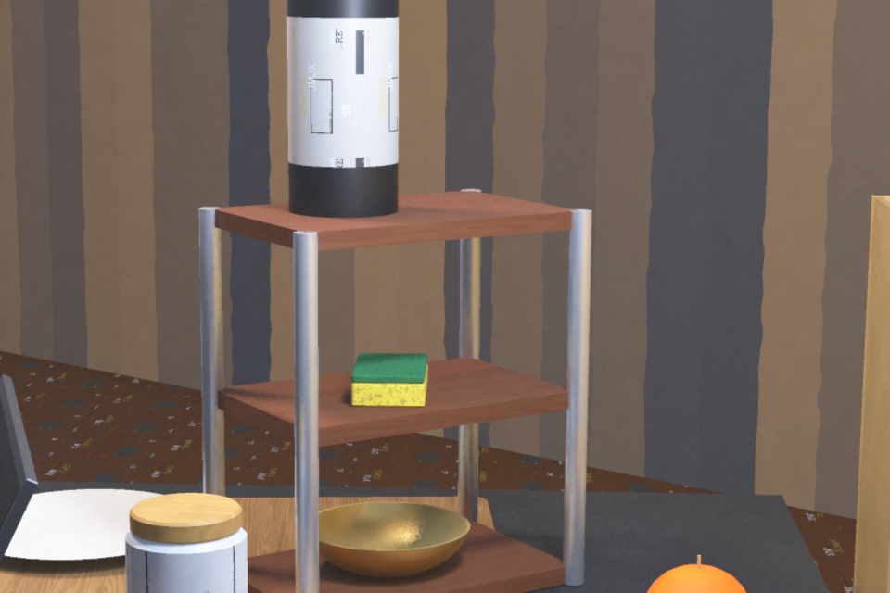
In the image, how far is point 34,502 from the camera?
1753 mm

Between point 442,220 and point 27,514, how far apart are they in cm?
53.5

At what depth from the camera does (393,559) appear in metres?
1.50

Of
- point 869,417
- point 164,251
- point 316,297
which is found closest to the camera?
point 316,297

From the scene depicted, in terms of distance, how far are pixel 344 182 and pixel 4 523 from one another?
1.336 ft

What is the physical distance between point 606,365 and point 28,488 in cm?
315.5

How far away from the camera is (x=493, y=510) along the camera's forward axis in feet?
5.88

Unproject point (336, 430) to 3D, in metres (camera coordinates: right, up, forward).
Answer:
(-0.082, -0.102, 1.429)

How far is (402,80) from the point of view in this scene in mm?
4537

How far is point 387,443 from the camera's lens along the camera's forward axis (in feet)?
14.94

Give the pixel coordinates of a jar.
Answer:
[186, 545]

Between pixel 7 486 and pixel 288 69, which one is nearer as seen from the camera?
pixel 7 486

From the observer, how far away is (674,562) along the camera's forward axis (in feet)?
5.37

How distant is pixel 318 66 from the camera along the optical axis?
1452 mm

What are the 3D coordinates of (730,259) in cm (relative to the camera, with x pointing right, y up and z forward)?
(61.6, 7.9, 405.6)

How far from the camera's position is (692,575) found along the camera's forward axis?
1.37 m

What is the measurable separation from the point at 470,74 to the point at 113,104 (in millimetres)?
1229

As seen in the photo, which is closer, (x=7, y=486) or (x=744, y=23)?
(x=7, y=486)
